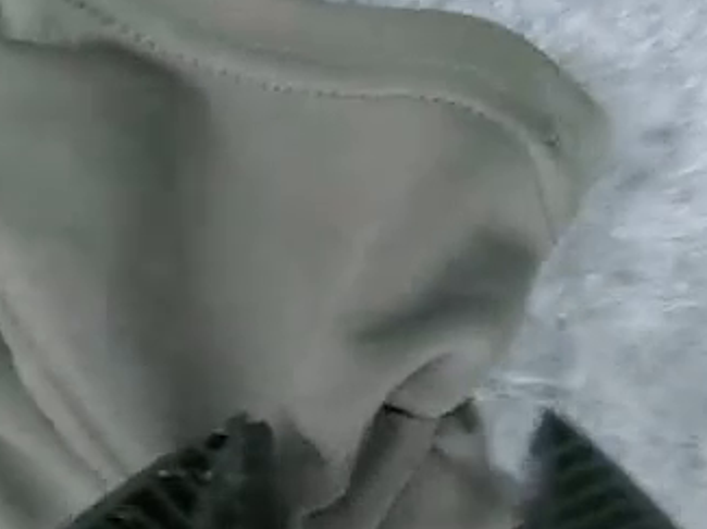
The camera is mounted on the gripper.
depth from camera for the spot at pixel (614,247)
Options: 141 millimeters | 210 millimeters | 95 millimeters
210 millimeters
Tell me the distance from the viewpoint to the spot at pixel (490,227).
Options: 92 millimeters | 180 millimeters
180 millimeters
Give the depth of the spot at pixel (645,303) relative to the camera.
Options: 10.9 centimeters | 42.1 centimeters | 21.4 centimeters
21.4 centimeters
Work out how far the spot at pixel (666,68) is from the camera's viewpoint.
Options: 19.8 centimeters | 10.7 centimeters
19.8 centimeters
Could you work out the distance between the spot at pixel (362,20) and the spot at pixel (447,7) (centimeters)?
2.5 centimeters
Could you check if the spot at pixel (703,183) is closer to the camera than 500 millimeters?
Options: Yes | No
Yes
